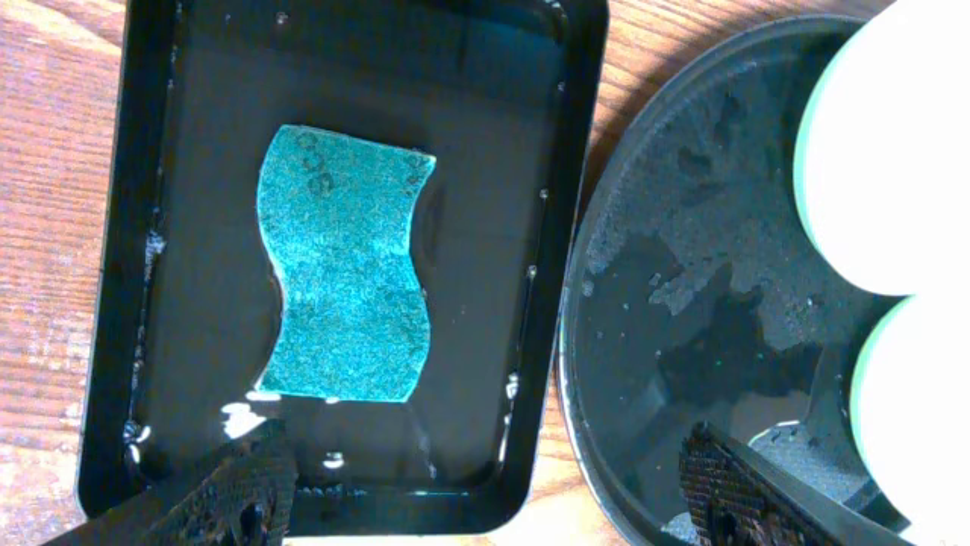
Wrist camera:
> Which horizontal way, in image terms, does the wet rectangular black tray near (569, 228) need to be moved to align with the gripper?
left
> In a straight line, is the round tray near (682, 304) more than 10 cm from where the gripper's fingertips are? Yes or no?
yes
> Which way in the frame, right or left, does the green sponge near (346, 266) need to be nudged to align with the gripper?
right
